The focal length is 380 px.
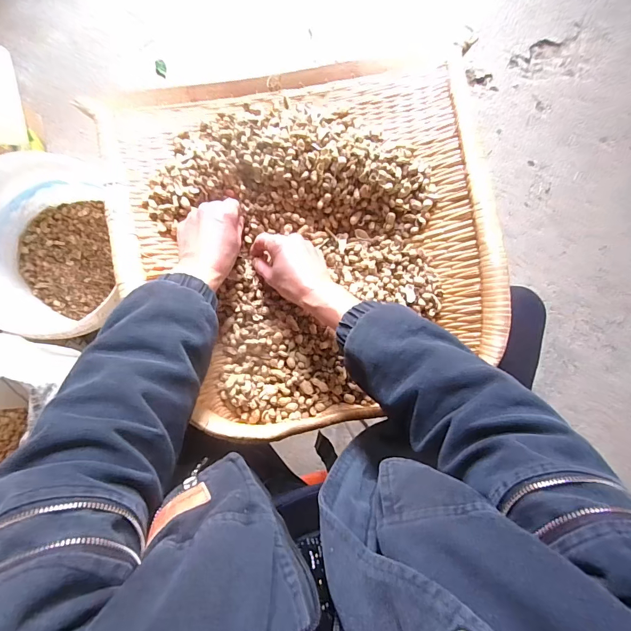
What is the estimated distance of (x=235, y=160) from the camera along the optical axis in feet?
1.69

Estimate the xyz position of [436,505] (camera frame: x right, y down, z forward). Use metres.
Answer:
(0.082, 0.129, 0.254)

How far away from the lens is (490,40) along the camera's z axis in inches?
40.51

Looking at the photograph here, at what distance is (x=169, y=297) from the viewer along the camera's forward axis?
371mm

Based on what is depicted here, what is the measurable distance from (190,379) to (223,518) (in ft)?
0.43

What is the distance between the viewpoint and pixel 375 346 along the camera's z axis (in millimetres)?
372

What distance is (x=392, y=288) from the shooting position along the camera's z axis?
1.743ft

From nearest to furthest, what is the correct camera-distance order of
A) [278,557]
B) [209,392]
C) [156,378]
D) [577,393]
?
1. [278,557]
2. [156,378]
3. [209,392]
4. [577,393]

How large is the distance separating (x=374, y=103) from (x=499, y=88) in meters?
0.71

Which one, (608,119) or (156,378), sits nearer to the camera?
(156,378)

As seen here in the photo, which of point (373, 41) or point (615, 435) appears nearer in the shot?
point (373, 41)

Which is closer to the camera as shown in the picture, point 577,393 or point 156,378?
point 156,378

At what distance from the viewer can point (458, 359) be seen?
336 mm

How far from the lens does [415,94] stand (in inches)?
21.55

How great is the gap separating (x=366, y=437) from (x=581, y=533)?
0.26 meters

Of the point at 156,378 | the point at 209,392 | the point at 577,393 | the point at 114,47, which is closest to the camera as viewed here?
the point at 156,378

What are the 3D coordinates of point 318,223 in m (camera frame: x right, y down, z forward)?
(0.005, -0.137, 0.558)

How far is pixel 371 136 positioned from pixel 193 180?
258mm

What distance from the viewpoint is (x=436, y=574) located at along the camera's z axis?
0.21 meters

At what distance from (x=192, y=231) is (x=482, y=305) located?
0.38 metres

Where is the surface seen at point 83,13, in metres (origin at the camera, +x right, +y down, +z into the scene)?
(-0.600, -0.784, 0.976)

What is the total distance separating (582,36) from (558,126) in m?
0.26

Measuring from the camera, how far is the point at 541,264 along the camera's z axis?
106.0 cm
